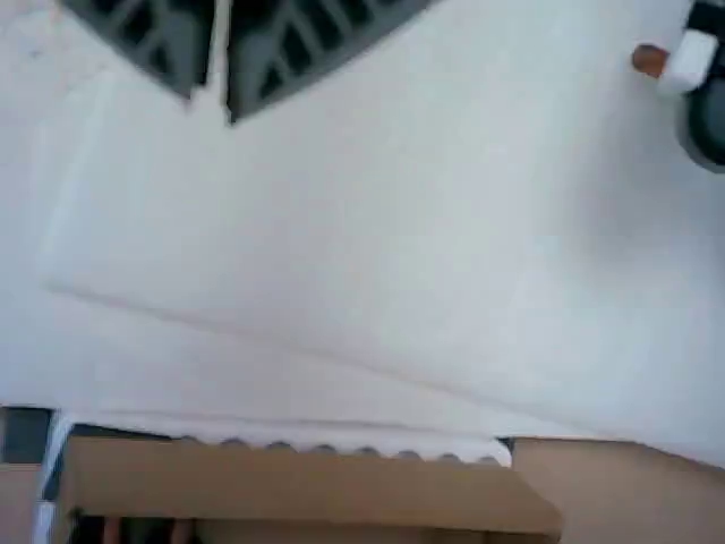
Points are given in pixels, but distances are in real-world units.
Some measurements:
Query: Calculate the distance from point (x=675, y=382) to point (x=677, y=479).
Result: 5.0 centimetres
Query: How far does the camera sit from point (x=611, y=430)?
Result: 26.2 centimetres
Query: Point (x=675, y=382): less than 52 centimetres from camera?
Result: Yes
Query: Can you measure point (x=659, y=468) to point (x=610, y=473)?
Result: 2.5 centimetres
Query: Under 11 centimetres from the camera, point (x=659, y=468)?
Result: No
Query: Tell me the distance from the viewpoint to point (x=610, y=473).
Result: 26.5 centimetres
